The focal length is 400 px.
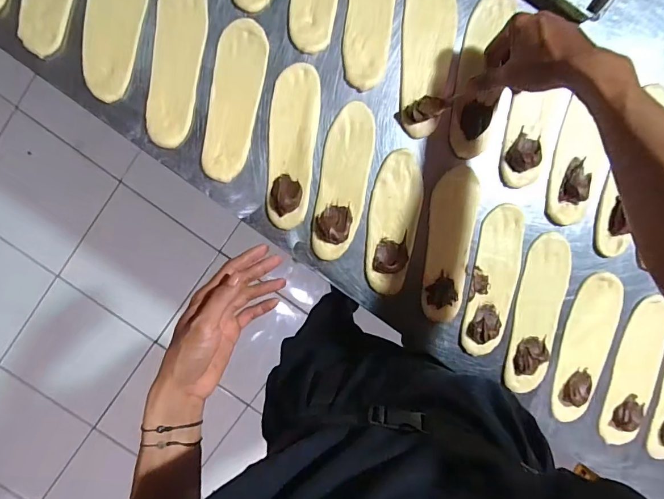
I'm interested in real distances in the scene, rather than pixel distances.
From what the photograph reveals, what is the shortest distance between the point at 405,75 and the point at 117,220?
1277 mm

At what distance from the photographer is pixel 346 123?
1.711 ft

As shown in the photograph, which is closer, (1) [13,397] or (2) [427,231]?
(2) [427,231]

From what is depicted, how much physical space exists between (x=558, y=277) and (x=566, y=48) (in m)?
0.299

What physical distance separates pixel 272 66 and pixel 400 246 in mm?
289

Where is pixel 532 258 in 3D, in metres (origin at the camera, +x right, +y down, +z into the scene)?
(0.276, 0.013, 0.550)

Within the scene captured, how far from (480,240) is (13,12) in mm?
679

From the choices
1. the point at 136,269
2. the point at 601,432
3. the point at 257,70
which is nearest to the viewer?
the point at 257,70

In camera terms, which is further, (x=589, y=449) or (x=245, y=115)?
(x=589, y=449)

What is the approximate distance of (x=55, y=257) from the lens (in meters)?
1.505

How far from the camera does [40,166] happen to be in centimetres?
138.5

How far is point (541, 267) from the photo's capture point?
0.550 metres

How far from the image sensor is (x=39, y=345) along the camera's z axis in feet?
4.986

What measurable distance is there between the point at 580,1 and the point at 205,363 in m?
0.619

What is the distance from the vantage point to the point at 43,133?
4.459ft

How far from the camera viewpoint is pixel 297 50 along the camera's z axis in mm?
514

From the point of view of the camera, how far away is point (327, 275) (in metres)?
0.564

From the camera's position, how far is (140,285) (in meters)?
1.576

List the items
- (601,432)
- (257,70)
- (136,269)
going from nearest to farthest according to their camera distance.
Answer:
(257,70), (601,432), (136,269)

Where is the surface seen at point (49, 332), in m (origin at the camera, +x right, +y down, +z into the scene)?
(-1.062, 0.310, 1.516)

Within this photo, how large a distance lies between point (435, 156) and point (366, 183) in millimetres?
98

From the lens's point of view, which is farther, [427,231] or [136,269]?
[136,269]

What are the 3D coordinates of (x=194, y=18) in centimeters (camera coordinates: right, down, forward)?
(-17.8, -29.9, 51.4)
